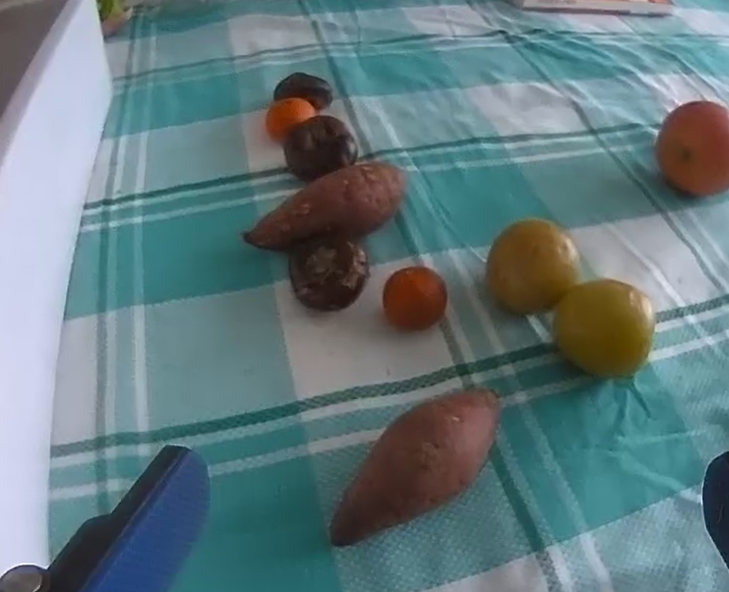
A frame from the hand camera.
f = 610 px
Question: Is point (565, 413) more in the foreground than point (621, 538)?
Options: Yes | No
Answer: No

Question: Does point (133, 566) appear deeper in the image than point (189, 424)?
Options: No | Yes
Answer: No

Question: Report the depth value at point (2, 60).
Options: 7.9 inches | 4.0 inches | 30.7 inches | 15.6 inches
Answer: 15.6 inches

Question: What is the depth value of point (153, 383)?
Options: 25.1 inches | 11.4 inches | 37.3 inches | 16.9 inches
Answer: 11.4 inches

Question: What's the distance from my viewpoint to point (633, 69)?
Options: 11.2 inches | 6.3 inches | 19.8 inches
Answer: 19.8 inches

